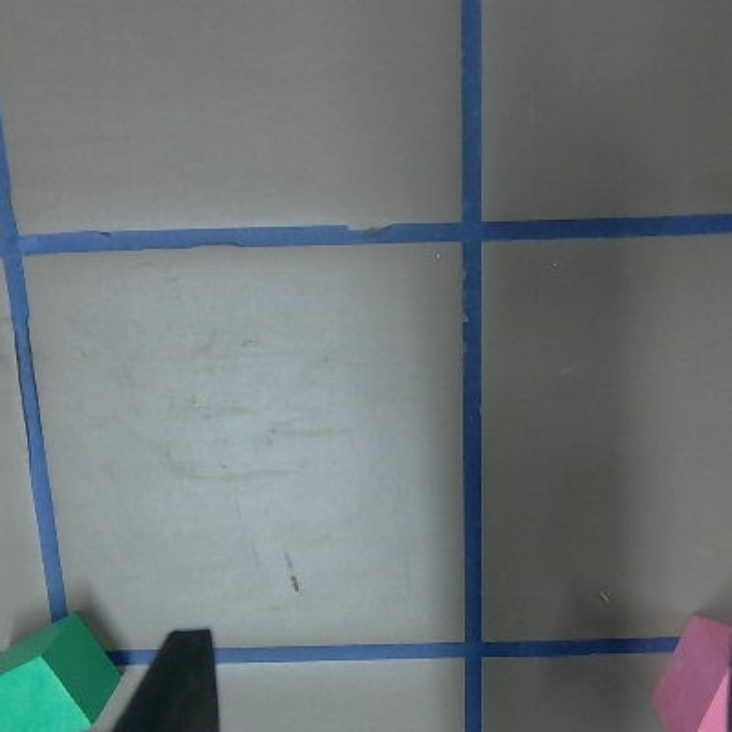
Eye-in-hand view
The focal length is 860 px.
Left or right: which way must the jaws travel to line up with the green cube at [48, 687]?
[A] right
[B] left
[B]
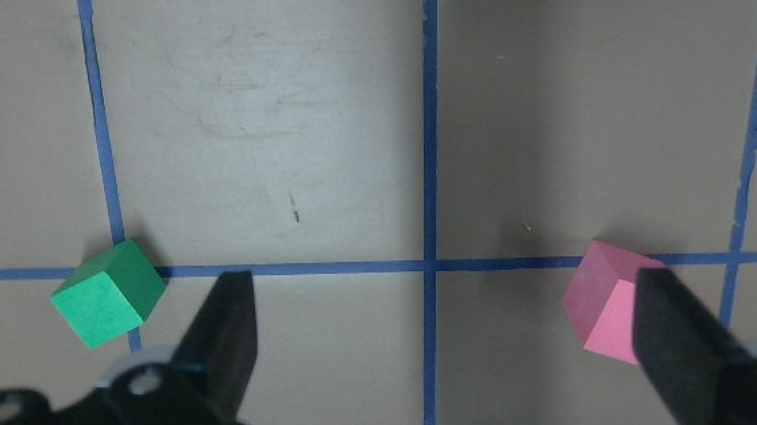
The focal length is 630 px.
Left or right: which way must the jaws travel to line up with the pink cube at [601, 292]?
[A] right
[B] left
[A]
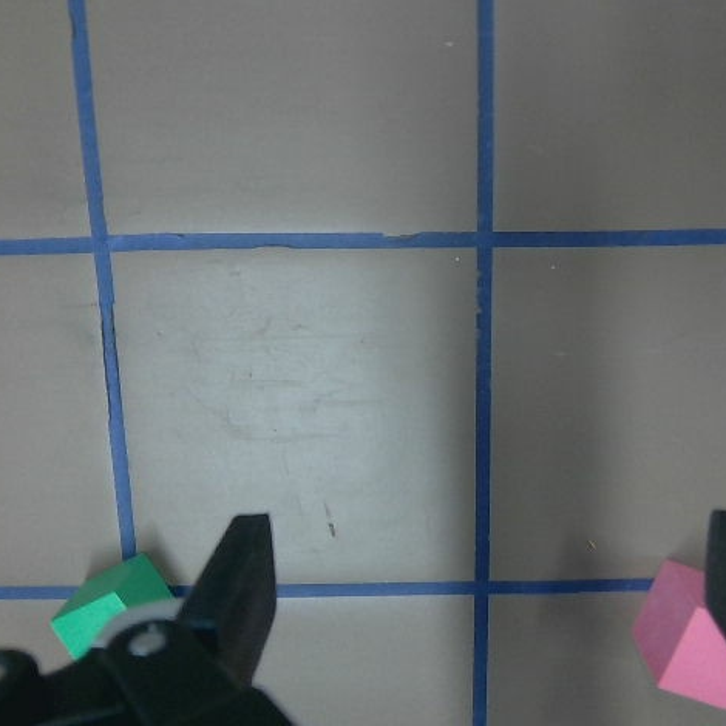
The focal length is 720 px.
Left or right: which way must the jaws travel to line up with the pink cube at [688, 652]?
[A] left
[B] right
[B]
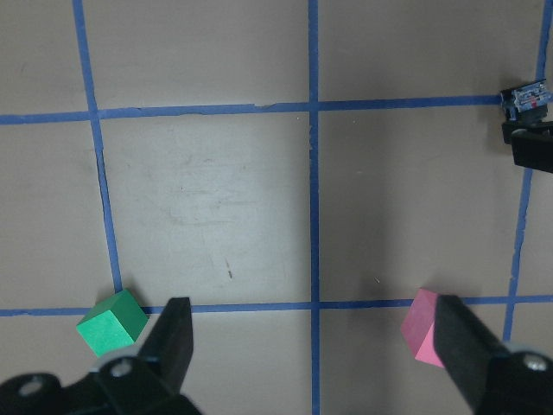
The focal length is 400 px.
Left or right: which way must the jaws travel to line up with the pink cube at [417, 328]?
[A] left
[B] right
[B]
